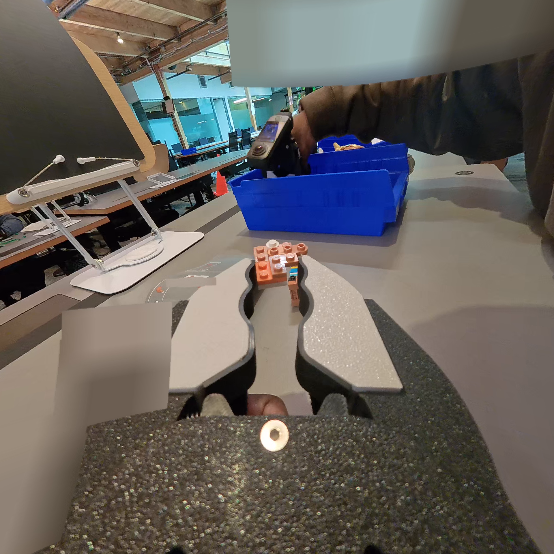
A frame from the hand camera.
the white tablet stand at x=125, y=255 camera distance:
492 mm
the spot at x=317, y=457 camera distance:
47 mm
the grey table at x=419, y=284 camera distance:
264 mm
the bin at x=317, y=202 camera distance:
379 mm
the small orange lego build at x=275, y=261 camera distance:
128 mm
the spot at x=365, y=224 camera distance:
365 mm
